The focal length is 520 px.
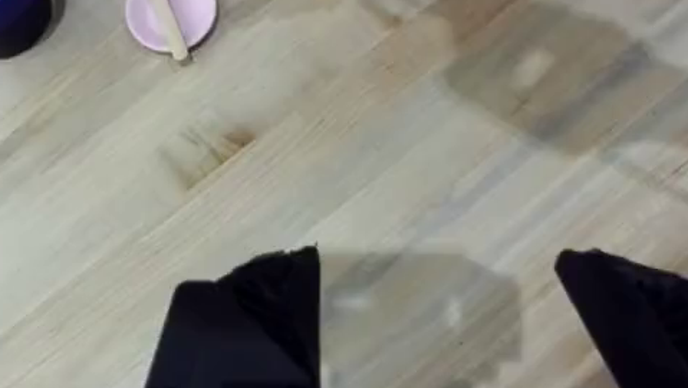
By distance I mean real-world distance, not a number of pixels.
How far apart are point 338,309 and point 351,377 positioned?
0.055 m

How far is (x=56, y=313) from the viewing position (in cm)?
41.9

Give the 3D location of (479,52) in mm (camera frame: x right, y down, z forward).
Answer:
(117, -122, 468)

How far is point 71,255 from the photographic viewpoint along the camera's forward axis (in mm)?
428

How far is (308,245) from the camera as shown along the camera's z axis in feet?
1.427

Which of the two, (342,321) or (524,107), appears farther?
(524,107)

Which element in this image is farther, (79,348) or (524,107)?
(524,107)

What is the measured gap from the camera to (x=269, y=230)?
0.436 metres

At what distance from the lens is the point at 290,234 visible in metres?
0.436

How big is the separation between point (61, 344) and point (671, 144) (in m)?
0.536

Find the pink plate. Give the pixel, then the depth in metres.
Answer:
(191, 12), 0.461 metres

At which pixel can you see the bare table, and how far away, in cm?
(339, 147), 45.0 cm

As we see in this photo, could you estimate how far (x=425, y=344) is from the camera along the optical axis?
423mm

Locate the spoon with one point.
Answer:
(160,0)

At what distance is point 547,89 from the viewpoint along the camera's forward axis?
18.24 inches

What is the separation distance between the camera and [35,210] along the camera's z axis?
0.433 meters

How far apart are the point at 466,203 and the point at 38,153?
1.209ft

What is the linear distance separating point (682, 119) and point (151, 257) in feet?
1.523

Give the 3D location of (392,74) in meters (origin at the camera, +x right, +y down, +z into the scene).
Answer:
(0.042, -0.104, 0.463)
